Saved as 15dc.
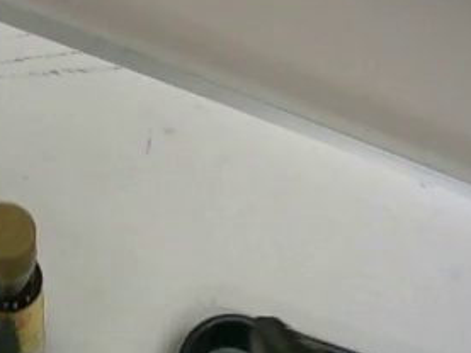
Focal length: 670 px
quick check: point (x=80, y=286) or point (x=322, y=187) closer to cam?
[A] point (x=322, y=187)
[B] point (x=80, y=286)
B
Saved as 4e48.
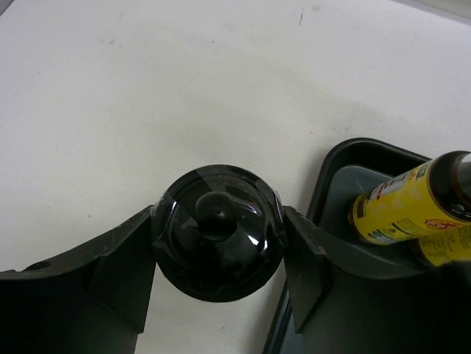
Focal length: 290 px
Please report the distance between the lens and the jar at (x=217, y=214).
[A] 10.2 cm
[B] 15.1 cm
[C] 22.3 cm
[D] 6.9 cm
A
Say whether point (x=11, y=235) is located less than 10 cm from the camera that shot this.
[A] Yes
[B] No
B
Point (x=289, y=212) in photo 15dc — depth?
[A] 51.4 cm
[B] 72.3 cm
A
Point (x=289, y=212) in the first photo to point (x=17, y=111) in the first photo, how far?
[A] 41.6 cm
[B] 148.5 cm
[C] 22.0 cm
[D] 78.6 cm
C
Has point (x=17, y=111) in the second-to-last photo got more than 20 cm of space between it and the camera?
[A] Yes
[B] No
A
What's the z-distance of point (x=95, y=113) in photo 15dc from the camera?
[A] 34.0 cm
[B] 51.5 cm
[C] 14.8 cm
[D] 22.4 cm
B
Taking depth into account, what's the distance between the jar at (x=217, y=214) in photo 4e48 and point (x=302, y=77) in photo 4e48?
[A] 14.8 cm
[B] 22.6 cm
B
